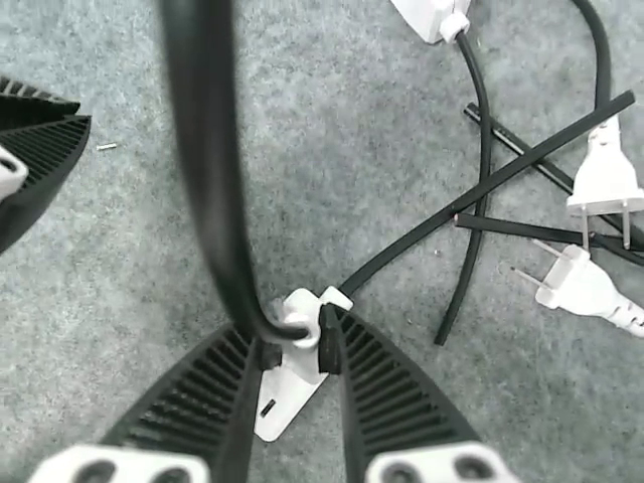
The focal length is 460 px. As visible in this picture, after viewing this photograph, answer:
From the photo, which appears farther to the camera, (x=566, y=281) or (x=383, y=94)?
(x=383, y=94)

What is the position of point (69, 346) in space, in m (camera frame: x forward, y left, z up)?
(0.205, 0.111, -0.049)

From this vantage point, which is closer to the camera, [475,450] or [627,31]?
[475,450]

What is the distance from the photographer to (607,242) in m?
0.182

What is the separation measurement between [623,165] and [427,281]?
84 mm

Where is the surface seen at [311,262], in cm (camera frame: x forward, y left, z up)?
(20.2, 0.3, -1.1)

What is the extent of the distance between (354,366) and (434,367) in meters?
0.088

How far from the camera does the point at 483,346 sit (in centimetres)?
18.2

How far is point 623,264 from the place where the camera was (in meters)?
0.180

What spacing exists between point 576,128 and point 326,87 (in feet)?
0.355

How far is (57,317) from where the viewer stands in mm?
210

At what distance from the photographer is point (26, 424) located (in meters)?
0.198

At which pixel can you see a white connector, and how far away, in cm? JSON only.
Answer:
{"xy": [285, 389], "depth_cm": 17.7}

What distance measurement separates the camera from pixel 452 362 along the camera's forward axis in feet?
0.598

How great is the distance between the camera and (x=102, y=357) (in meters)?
0.203

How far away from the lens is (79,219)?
0.226 m

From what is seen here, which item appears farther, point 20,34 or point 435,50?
point 20,34

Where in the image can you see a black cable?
(217, 180)

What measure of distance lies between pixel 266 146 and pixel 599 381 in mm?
169
